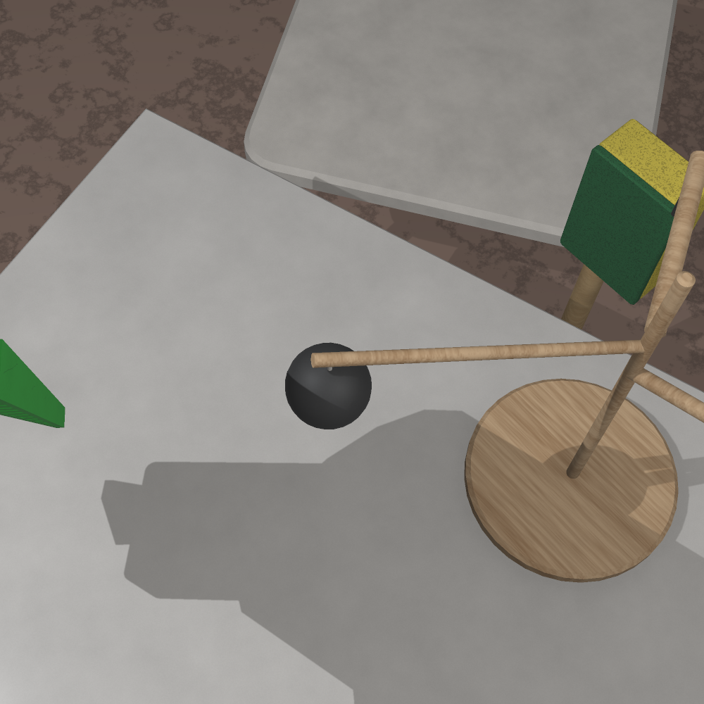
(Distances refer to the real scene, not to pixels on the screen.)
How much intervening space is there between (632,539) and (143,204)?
432 mm

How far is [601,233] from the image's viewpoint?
0.693 metres

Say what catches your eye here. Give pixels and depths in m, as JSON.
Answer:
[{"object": "ball", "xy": [327, 389], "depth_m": 0.513}]

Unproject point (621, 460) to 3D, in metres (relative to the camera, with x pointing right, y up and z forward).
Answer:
(0.181, -0.073, 0.728)

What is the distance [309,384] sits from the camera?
51.5 cm

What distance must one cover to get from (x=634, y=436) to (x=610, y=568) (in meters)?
0.095

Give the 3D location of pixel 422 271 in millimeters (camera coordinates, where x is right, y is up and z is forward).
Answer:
(53, 60, 808)

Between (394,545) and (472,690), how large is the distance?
4.04 inches

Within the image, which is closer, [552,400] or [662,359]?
[552,400]

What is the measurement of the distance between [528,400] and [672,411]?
4.14 inches

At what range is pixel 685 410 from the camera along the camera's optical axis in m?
0.561

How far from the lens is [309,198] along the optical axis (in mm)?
835

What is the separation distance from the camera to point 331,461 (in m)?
0.736

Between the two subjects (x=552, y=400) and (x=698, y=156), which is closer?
(x=698, y=156)

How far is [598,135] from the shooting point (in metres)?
1.199

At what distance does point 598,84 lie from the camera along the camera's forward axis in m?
1.233

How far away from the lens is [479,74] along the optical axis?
1.234 meters
